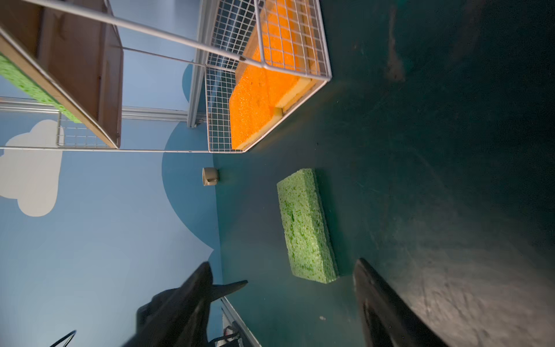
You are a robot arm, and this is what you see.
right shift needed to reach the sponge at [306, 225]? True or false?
true

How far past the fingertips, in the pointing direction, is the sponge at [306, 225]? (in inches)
4.2

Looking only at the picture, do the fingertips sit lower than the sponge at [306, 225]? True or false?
true

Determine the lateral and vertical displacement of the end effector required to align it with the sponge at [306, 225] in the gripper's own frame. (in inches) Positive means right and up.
[1.3, -3.0]

